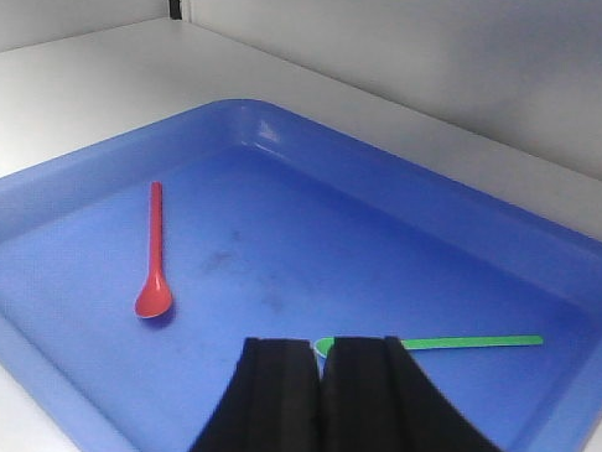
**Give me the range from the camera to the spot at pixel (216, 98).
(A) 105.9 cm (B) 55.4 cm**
B

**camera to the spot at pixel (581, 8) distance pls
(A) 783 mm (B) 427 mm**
B

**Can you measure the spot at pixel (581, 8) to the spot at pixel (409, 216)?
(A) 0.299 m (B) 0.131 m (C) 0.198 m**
C

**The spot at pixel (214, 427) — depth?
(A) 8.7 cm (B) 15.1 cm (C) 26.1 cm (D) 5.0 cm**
A

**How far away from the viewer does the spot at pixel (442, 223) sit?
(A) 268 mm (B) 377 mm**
B

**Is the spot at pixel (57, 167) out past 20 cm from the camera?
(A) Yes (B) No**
A

